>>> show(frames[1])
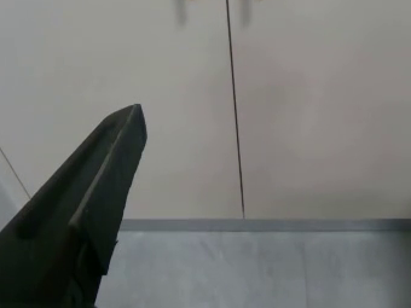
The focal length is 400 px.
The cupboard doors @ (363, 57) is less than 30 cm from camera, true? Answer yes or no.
No.

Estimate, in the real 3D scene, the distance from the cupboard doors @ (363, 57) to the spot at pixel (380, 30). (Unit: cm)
Roughly 4.4 cm.

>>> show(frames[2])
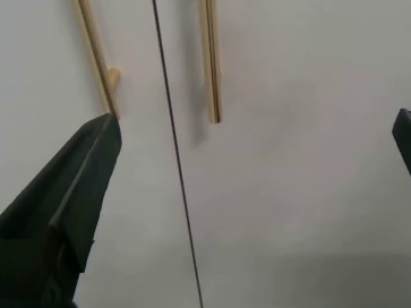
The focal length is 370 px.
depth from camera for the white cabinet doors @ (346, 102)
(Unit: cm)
Roughly 28.6 cm.

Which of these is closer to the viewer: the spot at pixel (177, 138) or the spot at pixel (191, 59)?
The spot at pixel (191, 59).

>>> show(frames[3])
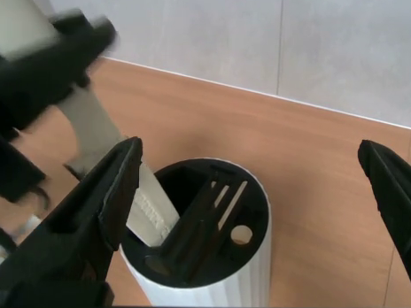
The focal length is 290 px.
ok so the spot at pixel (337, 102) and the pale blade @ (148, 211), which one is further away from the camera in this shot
The spot at pixel (337, 102).

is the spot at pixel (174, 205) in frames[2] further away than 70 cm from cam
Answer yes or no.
No.

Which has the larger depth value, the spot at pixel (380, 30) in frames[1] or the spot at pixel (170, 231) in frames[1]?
The spot at pixel (170, 231) in frames[1].

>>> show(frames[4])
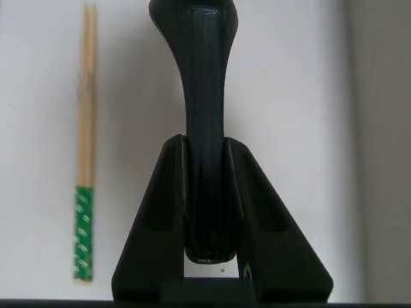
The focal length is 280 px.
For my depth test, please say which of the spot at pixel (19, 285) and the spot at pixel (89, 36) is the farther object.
The spot at pixel (89, 36).

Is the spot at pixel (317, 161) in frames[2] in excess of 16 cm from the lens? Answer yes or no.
Yes.

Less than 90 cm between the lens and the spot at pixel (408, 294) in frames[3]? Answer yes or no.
Yes.

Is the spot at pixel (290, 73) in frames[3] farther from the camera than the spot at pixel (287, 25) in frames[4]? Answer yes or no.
Yes.

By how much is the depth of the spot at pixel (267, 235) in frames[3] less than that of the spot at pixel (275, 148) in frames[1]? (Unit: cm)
40.4 cm.

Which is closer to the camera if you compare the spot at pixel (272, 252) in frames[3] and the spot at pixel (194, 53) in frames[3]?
The spot at pixel (272, 252) in frames[3].

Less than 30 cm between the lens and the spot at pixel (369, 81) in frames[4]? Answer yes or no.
Yes.

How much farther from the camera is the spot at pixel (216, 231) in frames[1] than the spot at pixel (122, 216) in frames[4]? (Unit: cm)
70.3 cm.

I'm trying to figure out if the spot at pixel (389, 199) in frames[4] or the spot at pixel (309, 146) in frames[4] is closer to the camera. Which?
The spot at pixel (389, 199) in frames[4].

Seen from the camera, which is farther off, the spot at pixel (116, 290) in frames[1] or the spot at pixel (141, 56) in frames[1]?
The spot at pixel (116, 290) in frames[1].

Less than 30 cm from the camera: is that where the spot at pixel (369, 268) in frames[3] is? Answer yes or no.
No.

